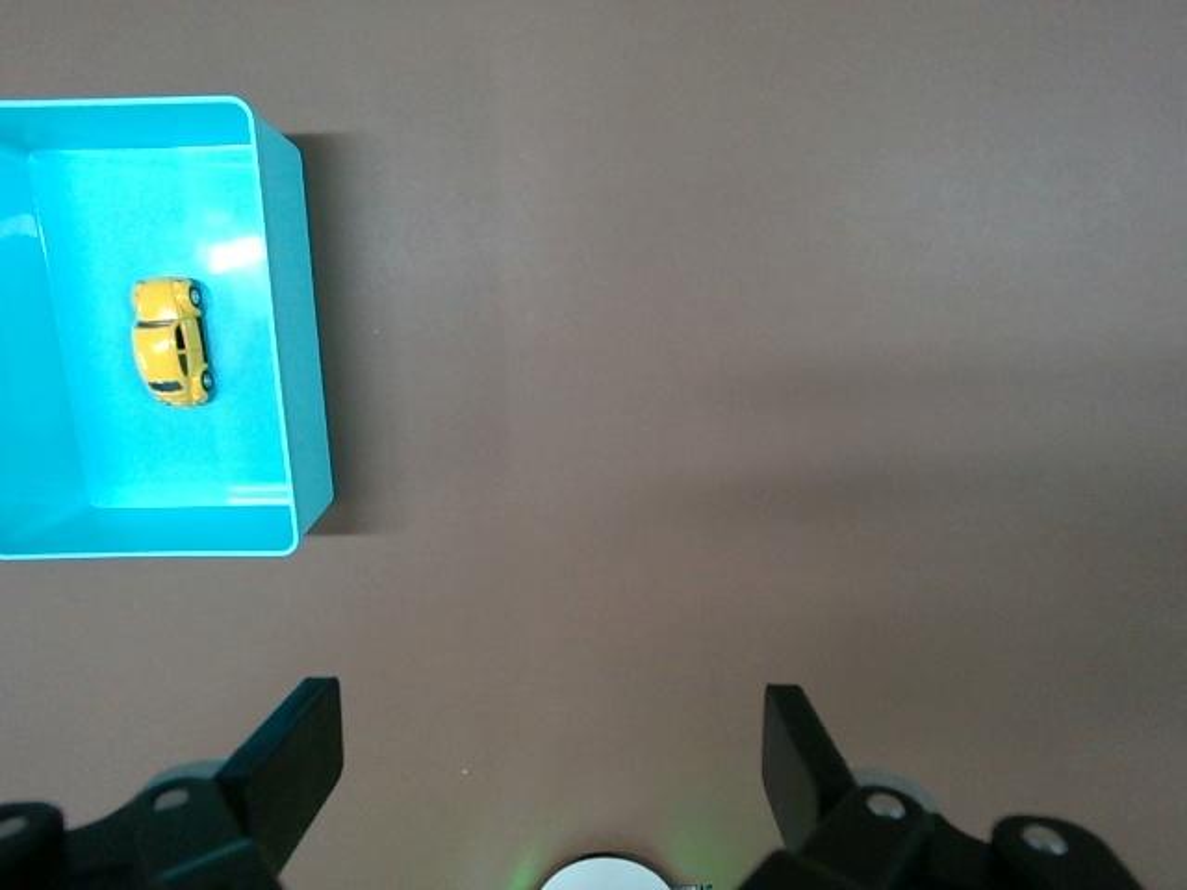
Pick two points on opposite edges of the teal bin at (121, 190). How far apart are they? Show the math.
Real span ≈ 33.0 cm
Opposite edges: (161, 99), (166, 555)
Span in pixels = √((166 − 161)² + (555 − 99)²) = 456 px
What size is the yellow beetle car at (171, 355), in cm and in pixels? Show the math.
Real span ≈ 10.1 cm
Opposite edges: (162, 279), (178, 404)
Span in pixels = √((178 − 162)² + (404 − 279)²) = 126 px
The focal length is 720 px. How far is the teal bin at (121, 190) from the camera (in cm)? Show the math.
Distance from the camera = focal length × real span / span in pixels = 720 × 33.0 / 456 = 52.1 cm
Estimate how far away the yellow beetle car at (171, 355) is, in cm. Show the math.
Distance from the camera = focal length × real span / span in pixels = 720 × 10.1 / 126 = 57.7 cm
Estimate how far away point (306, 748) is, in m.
0.135
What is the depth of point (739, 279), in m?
0.586
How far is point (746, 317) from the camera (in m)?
0.593
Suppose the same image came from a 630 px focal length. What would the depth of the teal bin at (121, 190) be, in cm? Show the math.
Distance from the camera = focal length × real span / span in pixels = 630 × 33.0 / 456 = 45.6 cm
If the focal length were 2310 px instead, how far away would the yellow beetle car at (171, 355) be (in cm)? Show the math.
Distance from the camera = focal length × real span / span in pixels = 2310 × 10.1 / 126 = 185.2 cm
